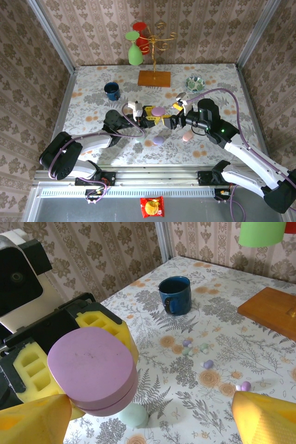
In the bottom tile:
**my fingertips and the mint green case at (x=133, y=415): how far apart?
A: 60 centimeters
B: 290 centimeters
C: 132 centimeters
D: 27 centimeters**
D

